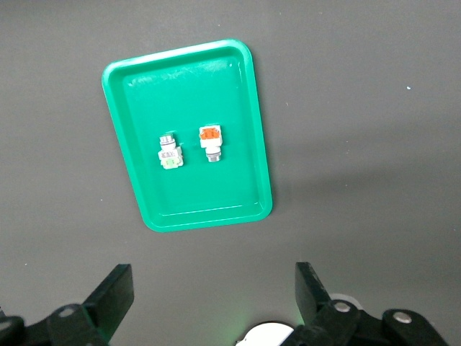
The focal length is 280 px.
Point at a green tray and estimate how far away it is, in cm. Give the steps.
Position in the image: (176, 91)
Opposite edges: (172, 50), (208, 226)
Apparent size = √((208 − 172)² + (226 − 50)²) = 180 px
True size ≈ 33.1 cm
Depth = focal length × true size / apparent size = 280 × 33.1 / 180 = 51.5 cm
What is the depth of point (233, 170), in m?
0.547
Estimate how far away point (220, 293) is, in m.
0.652
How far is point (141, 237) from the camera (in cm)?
61.5
